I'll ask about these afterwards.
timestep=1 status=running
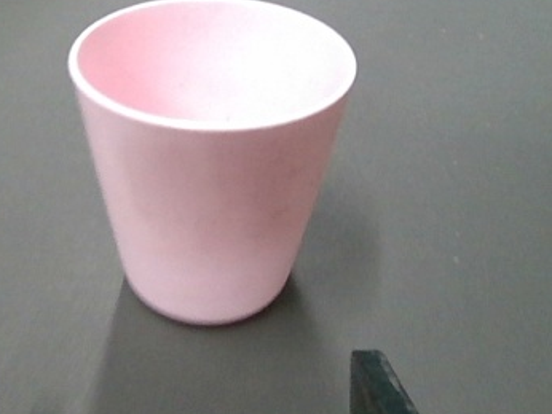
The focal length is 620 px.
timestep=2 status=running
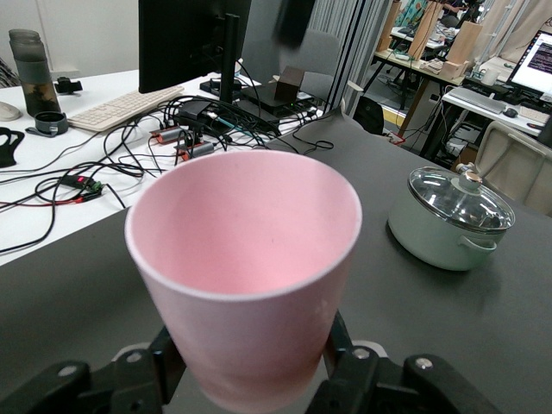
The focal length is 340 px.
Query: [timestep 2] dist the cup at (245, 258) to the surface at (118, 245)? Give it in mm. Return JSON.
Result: {"estimate_mm": 560}
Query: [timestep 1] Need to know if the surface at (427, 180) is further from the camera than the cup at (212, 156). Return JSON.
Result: {"estimate": true}
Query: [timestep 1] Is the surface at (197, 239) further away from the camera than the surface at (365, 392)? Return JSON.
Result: {"estimate": true}
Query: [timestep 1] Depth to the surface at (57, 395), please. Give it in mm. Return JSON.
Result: {"estimate_mm": 172}
